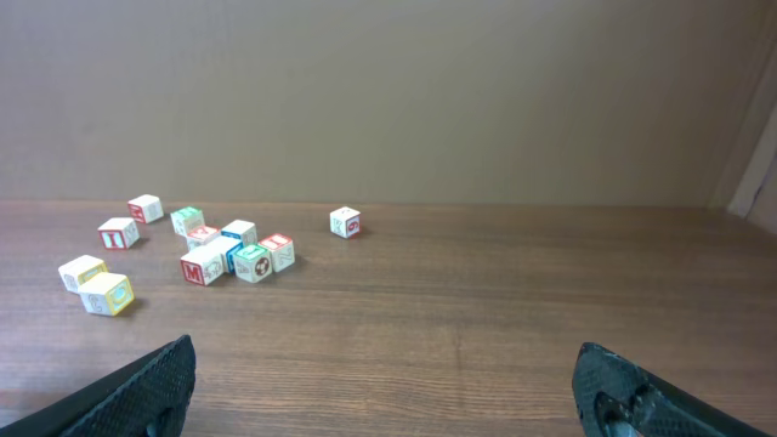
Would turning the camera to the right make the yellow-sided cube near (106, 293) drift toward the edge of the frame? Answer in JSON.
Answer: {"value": "yes"}
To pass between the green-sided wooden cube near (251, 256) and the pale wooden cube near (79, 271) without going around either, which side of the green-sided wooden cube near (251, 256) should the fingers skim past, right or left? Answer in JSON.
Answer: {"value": "left"}
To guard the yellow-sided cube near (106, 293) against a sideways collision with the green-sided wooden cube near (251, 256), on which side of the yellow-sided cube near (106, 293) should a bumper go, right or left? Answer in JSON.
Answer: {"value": "right"}
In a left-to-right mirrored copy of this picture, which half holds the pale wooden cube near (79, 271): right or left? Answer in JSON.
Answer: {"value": "right"}
